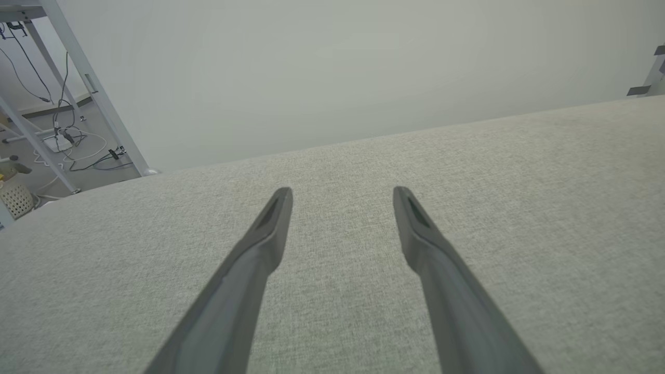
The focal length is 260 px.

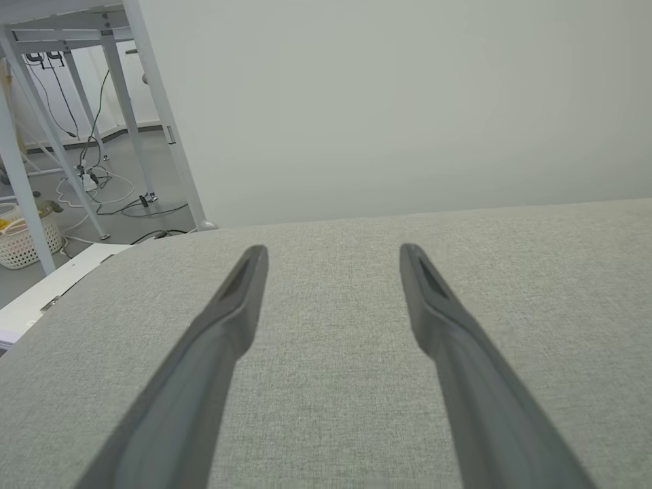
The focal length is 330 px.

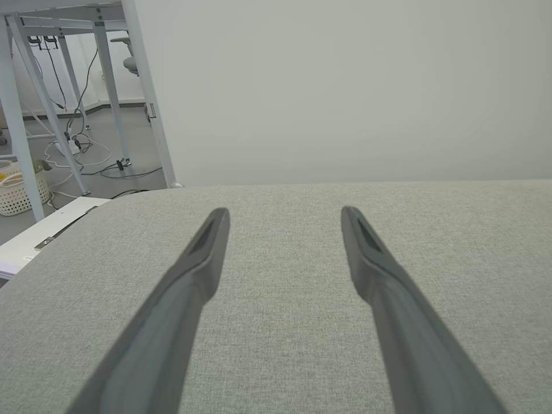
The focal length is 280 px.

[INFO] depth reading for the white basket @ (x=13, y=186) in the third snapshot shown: 43.3 in
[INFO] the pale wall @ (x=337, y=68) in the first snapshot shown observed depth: 18.8 in
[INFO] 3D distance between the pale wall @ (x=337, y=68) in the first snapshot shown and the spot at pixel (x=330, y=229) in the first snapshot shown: 15.0 in
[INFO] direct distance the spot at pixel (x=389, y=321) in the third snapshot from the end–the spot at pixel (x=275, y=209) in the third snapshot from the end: 3.5 in
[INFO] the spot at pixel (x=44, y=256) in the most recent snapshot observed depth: 14.4 in
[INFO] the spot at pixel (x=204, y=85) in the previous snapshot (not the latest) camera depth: 22.9 in
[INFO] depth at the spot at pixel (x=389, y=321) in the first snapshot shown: 5.1 in
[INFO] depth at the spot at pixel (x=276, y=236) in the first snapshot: 3.2 in
